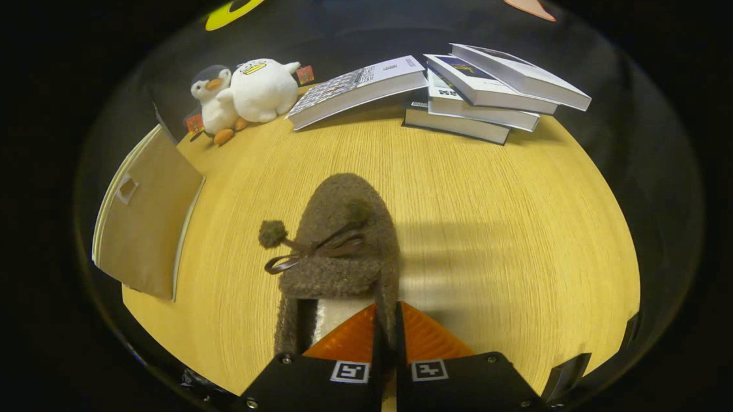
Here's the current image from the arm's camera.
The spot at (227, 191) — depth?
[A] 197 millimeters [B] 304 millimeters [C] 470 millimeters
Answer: B
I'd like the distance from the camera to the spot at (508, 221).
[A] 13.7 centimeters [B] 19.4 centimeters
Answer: B
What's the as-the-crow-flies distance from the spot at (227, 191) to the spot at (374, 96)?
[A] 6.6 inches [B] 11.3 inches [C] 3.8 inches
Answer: B
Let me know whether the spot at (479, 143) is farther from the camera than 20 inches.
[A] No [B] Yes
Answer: A
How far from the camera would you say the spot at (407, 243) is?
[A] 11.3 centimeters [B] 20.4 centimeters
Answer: B
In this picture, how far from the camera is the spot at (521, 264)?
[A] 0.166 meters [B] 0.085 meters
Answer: A
